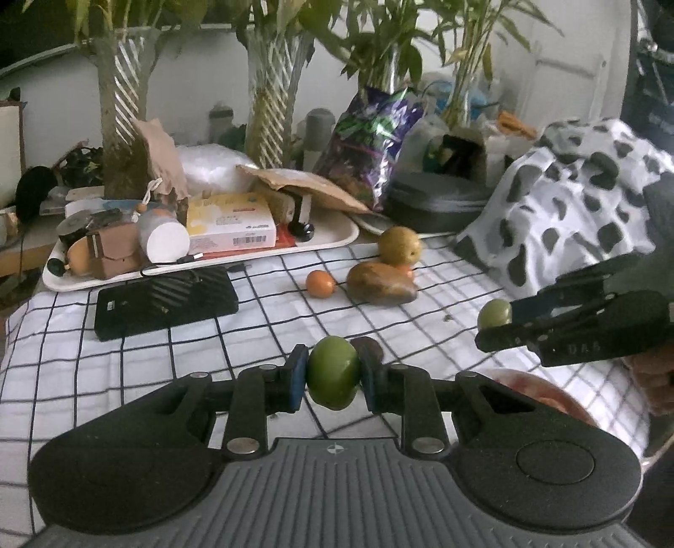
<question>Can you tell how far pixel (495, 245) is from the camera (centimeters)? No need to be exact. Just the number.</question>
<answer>43</answer>
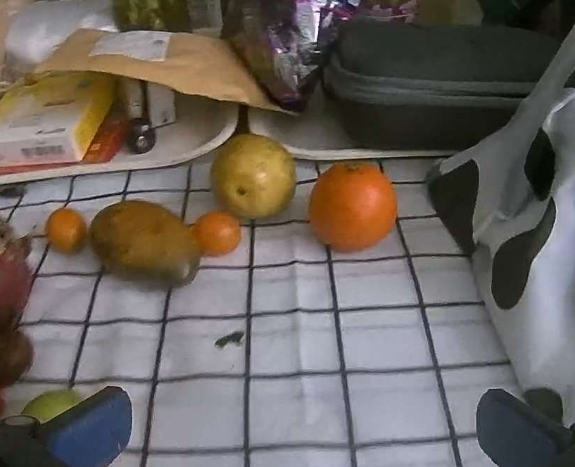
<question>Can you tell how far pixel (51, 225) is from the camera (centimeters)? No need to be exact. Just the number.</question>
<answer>32</answer>
